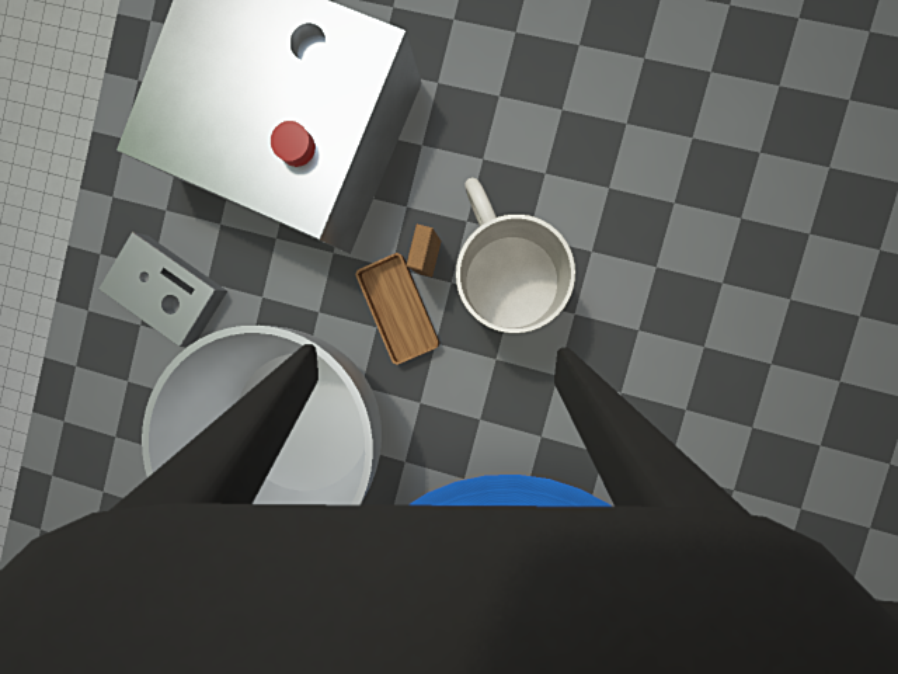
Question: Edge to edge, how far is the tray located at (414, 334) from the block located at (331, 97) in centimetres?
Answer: 1.7cm.

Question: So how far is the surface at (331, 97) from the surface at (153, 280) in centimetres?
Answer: 20.8cm.

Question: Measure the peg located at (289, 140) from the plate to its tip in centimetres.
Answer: 1.2cm.

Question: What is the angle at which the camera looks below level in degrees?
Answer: 84 deg.

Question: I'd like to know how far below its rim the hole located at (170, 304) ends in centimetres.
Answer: 1.3cm.

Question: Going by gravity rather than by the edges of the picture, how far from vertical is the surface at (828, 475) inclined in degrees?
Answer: 90 deg.

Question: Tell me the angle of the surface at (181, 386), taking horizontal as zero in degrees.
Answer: 85 deg.

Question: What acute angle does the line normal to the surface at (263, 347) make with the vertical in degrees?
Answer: 71 deg.

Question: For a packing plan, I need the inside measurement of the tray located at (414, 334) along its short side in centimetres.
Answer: 3.6cm.

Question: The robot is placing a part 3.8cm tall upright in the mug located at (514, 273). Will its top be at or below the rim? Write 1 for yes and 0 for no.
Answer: 1

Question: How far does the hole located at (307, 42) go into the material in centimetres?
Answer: 1.3cm.

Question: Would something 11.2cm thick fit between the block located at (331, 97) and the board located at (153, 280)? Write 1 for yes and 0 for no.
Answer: 0

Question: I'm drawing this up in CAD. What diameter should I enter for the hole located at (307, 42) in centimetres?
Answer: 2.5cm.

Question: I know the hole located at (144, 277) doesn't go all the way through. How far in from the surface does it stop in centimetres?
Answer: 0.5cm.

